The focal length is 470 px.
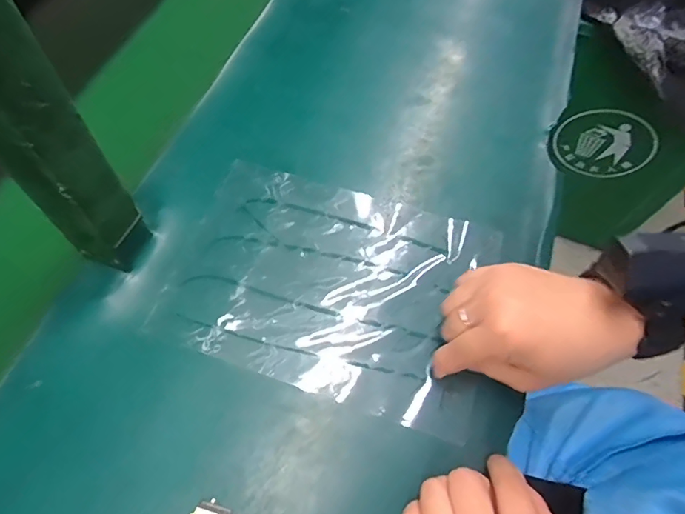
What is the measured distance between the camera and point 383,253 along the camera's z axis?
0.39 metres

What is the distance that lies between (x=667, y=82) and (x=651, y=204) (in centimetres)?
29.9

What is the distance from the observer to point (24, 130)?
0.770 feet

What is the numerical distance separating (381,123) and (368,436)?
0.967 feet

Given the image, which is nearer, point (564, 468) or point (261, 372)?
point (261, 372)

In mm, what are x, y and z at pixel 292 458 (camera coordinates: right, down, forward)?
(-33, 133, 309)

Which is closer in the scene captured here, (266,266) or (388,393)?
(388,393)

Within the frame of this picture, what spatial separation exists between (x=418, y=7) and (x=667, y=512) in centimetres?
52.7

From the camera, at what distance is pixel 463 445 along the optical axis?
12.59 inches

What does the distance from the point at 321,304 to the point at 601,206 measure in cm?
90.2

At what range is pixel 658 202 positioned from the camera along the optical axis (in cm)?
96.7

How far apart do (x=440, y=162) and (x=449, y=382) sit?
0.670 ft

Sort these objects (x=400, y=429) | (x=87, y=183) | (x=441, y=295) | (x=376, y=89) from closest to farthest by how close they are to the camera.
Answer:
(x=87, y=183), (x=400, y=429), (x=441, y=295), (x=376, y=89)

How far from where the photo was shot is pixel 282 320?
0.36 metres

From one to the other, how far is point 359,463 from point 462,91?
367mm

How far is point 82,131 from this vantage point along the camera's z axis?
277mm

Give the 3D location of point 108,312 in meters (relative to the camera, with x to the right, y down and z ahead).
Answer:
(-0.180, 0.042, 0.350)

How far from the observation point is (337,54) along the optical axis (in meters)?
0.51

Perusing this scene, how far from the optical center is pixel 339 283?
0.38m

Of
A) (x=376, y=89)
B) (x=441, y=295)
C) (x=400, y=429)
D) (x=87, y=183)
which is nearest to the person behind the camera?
(x=87, y=183)

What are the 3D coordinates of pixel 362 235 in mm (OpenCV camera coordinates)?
(16, -19, 402)

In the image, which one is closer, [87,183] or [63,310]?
[87,183]

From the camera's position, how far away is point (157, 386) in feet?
1.08
